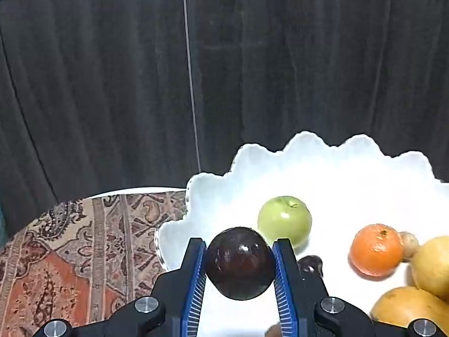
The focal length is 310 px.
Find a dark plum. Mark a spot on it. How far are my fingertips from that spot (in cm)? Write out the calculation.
Where the fingertips would meet: at (238, 249), depth ≈ 13.1 cm
Dark plum: at (241, 264), depth ≈ 10.6 cm
Ahead = object depth - fingertip depth = 10.6 - 13.1 = -2.5 cm
Right of the fingertips ≈ 0.1 cm
Down from the fingertips ≈ -0.1 cm
Total distance = √(ahead² + right² + down²) = √((-2.5)² + 0.1² + (-0.1)²) = 2.5 cm
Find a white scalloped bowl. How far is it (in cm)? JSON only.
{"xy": [352, 187], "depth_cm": 30.1}
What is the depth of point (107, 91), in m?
0.585
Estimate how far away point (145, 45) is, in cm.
54.9
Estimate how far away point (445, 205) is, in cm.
24.7
